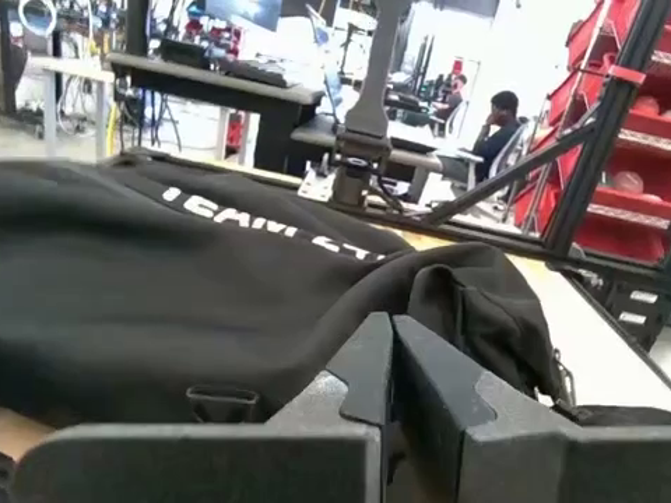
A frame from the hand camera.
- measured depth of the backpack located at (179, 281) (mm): 298
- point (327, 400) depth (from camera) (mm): 64
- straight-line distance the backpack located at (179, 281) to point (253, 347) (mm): 78
